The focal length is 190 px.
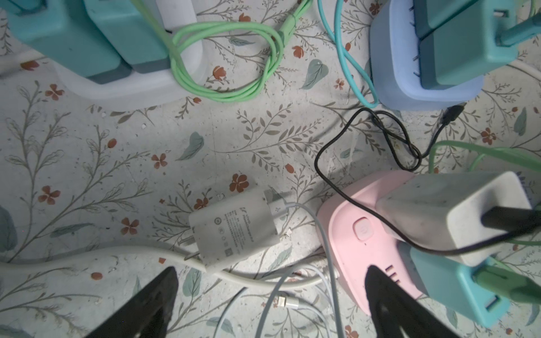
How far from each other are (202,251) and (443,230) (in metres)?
0.150

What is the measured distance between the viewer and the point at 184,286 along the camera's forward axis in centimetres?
15.9

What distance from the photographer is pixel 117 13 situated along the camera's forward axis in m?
0.089

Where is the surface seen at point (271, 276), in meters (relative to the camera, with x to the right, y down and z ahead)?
(0.000, 0.090, 0.170)

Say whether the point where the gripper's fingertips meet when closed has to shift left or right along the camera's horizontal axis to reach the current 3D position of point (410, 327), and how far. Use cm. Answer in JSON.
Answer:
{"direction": "right", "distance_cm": 4.9}

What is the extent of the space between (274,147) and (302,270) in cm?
10.9

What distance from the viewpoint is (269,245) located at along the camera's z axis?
0.484ft

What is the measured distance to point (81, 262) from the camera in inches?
5.84

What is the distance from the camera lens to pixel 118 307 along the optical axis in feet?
0.496

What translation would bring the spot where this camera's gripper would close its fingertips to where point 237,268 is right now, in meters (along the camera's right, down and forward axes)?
(-0.028, 0.032, 0.073)

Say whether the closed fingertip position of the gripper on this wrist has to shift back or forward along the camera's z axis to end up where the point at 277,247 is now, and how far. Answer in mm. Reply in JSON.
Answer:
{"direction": "forward", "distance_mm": 79}

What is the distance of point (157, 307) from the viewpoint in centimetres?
7.9

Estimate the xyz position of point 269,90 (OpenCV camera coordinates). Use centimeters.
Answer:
(-0.1, -6.8, 17.7)

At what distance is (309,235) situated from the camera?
17.8 cm

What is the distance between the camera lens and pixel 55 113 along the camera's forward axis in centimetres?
15.0

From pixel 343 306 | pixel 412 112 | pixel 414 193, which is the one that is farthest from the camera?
pixel 412 112

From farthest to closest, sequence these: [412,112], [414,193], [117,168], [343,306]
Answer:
[412,112], [343,306], [117,168], [414,193]

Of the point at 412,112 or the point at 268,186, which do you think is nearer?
the point at 268,186

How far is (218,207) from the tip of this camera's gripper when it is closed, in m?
0.066

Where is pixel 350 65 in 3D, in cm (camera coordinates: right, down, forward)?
(8.1, -9.7, 19.1)

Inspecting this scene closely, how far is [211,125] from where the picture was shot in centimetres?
16.8

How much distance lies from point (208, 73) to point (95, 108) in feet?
0.312

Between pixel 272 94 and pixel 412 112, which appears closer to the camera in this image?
pixel 272 94

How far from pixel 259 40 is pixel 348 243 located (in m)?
0.185

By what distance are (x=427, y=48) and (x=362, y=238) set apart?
15.7 centimetres

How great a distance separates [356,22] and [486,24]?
0.335 feet

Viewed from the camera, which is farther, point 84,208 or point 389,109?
point 389,109
